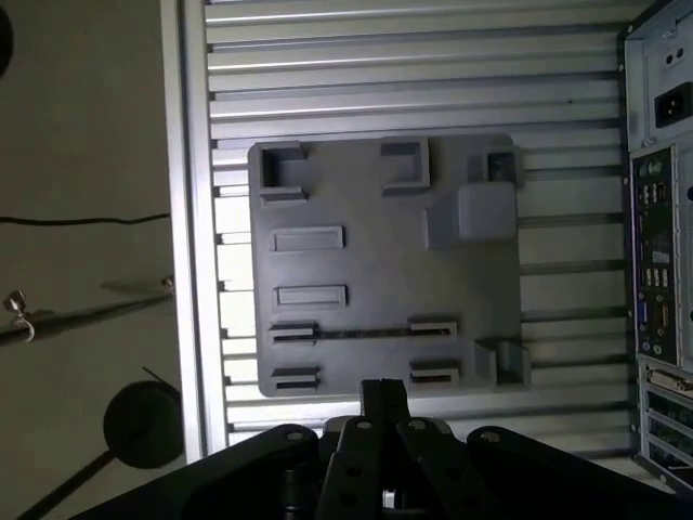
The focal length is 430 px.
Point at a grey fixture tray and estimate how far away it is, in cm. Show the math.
Position in the image: (386, 262)
Endpoints: (255, 270), (517, 260)
Size in the image = √((517 - 255)² + (270 - 260)²) = 262 px
Real size ≈ 21.5 cm
Depth = focal length · real size / size in the image = 430 · 21.5 / 262 = 35.3 cm
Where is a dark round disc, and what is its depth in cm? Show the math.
Position in the image: (143, 419)
Endpoints: (140, 381), (145, 468)
Size in the image = √((145 - 140)² + (468 - 381)²) = 87 px
Real size ≈ 23.2 cm
Depth = focal length · real size / size in the image = 430 · 23.2 / 87 = 114.7 cm
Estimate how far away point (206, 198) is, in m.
0.356
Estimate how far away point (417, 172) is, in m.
0.328
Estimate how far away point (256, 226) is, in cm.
34.7
